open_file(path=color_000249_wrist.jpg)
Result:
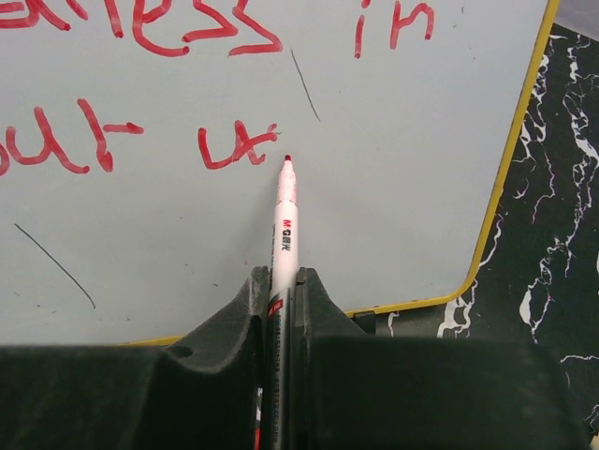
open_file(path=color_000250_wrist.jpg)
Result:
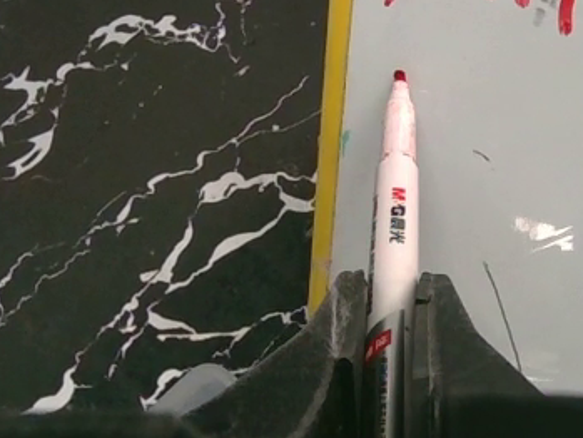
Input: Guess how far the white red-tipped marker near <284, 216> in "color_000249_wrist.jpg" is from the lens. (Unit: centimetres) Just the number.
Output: 15.6
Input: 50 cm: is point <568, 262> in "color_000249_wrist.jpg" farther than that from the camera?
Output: no
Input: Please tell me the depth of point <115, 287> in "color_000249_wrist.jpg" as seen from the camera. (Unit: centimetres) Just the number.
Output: 20.3
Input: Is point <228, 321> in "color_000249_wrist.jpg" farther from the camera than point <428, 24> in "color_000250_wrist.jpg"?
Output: no
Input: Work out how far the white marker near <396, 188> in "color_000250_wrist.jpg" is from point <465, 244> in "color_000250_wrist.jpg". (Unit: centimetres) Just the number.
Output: 5.9
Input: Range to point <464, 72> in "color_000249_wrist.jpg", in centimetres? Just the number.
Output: 18.6
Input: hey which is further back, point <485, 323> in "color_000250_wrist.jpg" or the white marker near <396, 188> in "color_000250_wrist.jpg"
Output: point <485, 323> in "color_000250_wrist.jpg"
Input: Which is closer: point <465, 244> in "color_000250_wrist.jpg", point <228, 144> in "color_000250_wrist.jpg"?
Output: point <465, 244> in "color_000250_wrist.jpg"
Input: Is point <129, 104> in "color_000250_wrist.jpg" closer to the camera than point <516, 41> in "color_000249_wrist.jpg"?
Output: no
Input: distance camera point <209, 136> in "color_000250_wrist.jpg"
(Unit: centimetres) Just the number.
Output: 34.6
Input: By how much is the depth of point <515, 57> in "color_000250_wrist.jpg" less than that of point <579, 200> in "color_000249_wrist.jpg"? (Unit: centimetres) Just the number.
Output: 17.2
